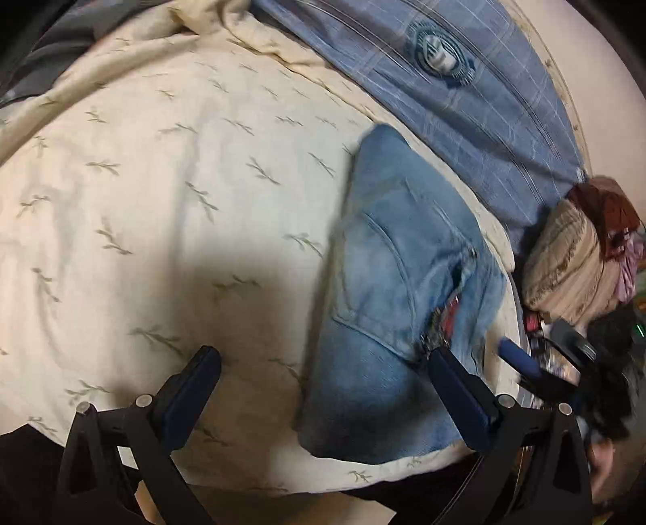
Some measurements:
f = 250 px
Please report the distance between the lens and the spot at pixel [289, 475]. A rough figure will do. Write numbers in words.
Ten centimetres
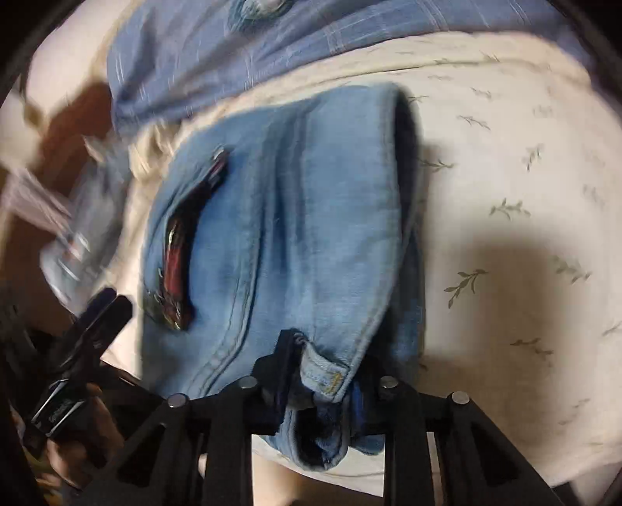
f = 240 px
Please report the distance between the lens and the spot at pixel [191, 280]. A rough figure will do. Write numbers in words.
Fourteen centimetres
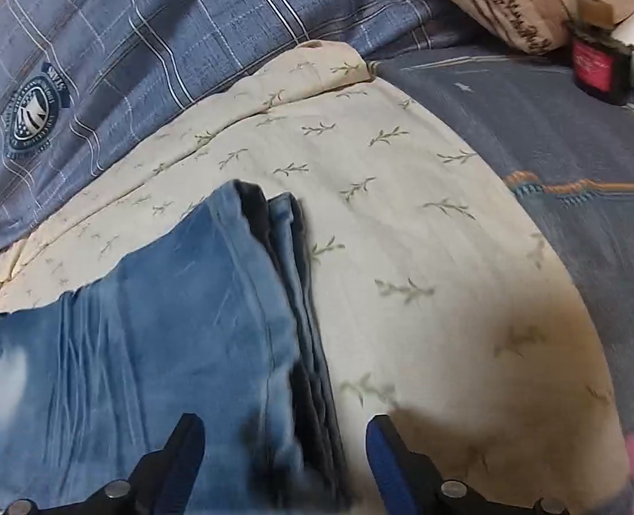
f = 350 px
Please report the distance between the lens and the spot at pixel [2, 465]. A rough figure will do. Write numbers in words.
Eighteen centimetres
